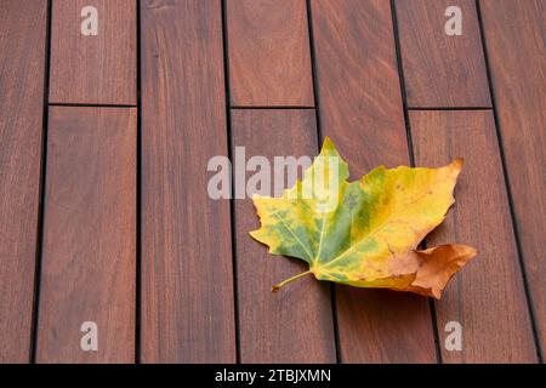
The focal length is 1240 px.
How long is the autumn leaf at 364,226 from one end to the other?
205 mm
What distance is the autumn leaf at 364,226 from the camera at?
1135 mm
